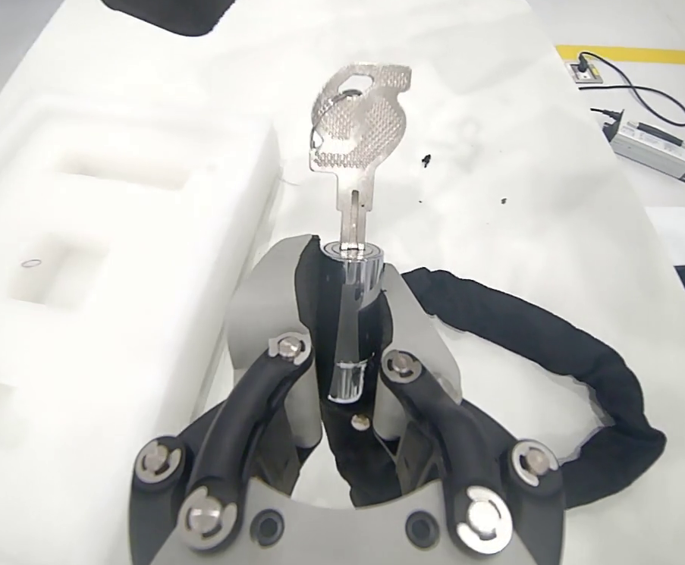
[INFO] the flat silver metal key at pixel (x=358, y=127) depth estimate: 96 millimeters
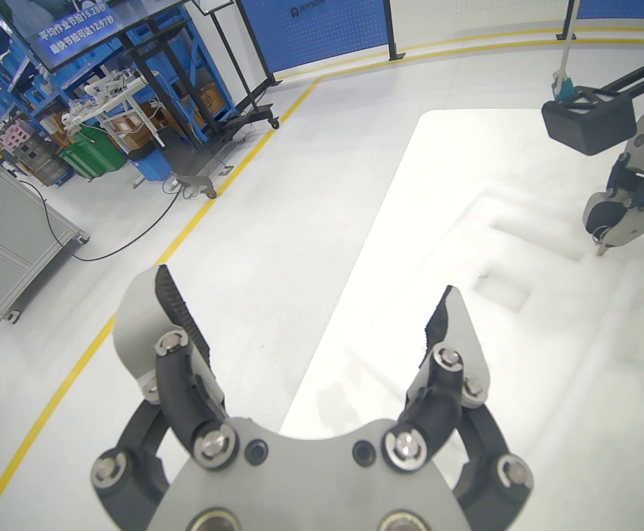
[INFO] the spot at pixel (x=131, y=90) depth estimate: 1768 millimeters
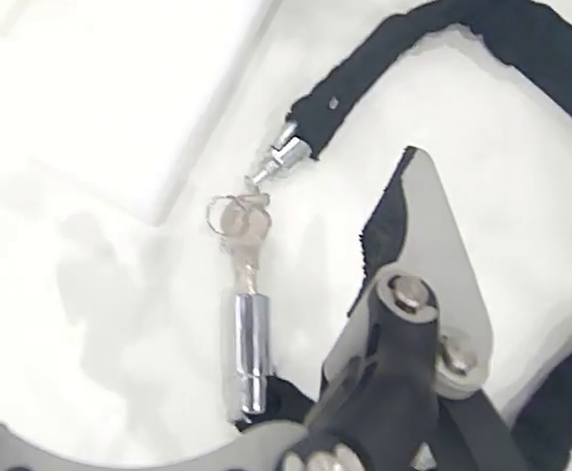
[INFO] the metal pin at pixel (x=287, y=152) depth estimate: 267 millimeters
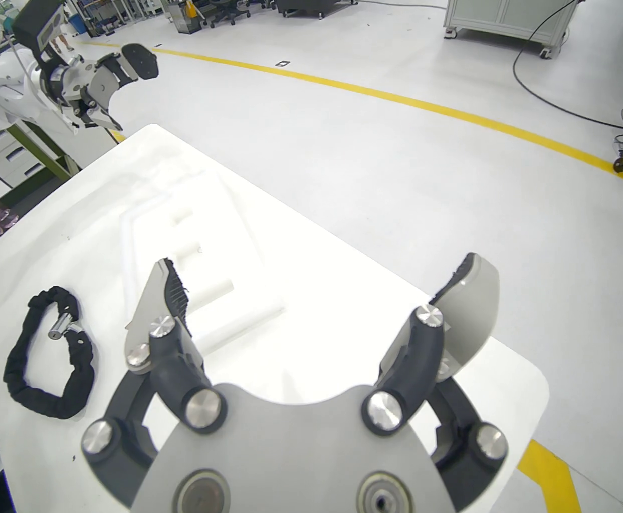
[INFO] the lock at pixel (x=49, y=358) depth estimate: 350 millimeters
